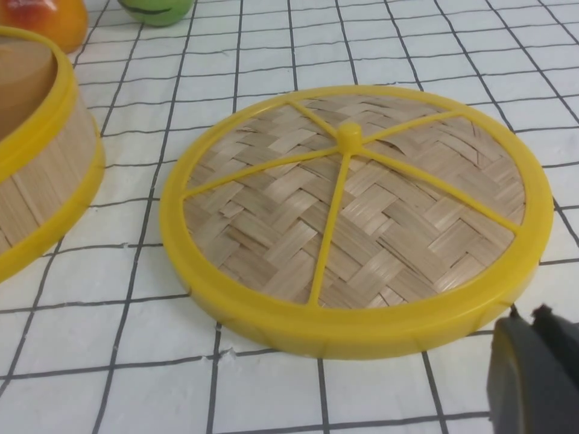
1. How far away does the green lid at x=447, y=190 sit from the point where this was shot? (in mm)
No green lid in view.
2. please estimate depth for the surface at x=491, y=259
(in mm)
267 mm.
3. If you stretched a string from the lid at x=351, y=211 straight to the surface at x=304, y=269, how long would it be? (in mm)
44 mm.
